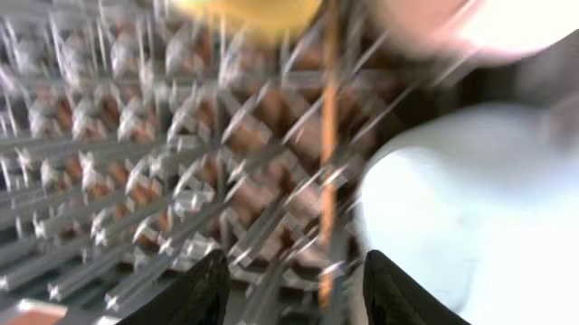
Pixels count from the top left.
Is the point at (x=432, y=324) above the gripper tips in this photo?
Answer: No.
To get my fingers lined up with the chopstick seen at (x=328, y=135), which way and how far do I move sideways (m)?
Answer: Something like 0.030 meters right.
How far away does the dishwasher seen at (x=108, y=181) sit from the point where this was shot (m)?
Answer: 0.293 meters from the camera.
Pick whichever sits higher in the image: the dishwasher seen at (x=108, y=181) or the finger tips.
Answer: The dishwasher seen at (x=108, y=181) is higher in the image.
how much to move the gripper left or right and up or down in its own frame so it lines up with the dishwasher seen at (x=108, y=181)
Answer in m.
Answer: Move 0.183 meters left and 0.073 meters down.
